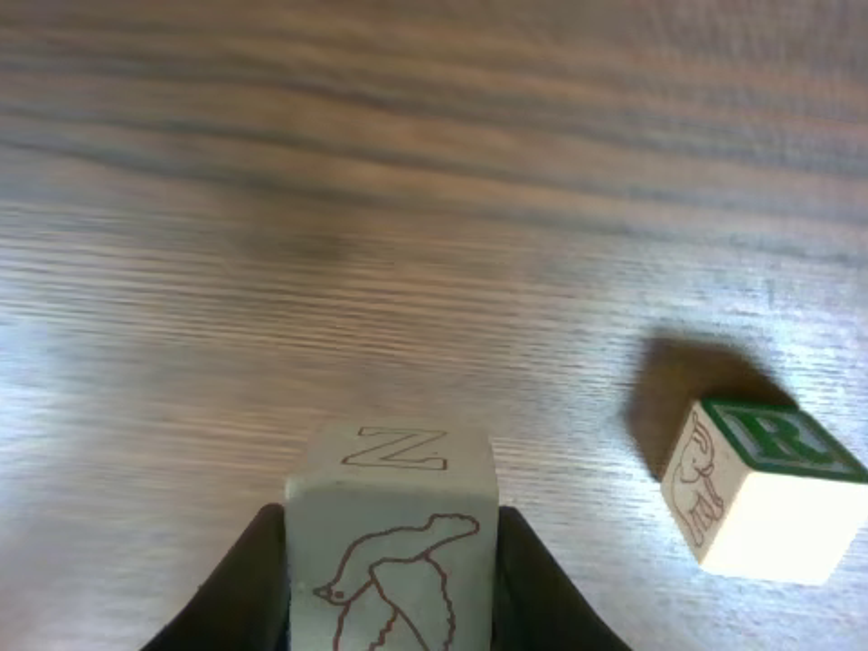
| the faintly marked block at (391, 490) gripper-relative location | Right 0.0 inches; up 0.6 inches; back 0.3 inches |
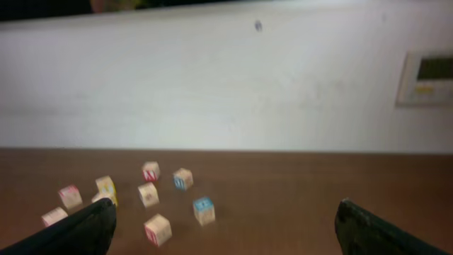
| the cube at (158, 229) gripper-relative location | Left 4.3 inches; down 9.3 inches; forward 7.7 inches |
